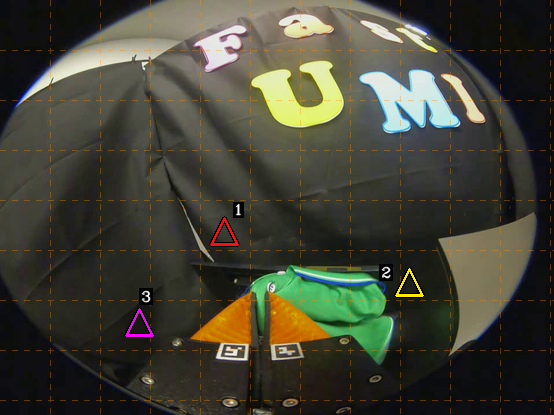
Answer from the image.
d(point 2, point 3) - 129.0 centimeters
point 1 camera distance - 77.8 centimeters
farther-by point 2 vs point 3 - 32.2 centimeters
